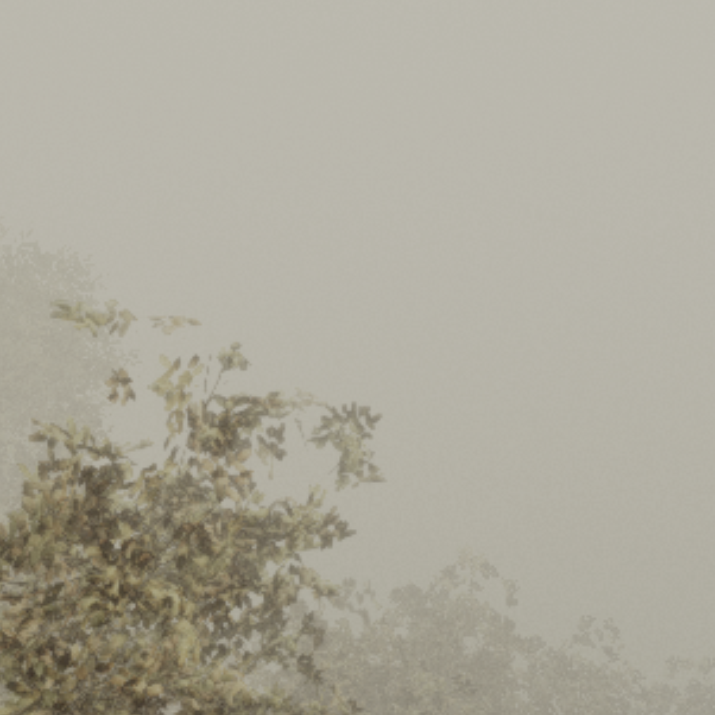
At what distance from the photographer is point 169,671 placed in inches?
256

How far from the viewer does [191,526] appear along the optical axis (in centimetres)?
554

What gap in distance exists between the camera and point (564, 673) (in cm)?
2366

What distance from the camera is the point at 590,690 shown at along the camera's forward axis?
906 inches

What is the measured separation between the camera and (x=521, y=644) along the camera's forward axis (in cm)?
2107

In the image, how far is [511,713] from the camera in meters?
23.0

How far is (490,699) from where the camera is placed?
2161 cm

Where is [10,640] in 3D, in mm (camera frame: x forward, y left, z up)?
(5577, 2389, -1972)

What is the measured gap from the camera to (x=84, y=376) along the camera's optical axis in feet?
72.9

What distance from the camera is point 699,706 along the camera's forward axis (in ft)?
86.1

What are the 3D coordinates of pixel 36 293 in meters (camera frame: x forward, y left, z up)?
(20.75, 8.39, 1.71)

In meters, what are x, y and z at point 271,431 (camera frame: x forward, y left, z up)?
(8.20, 0.87, -0.78)
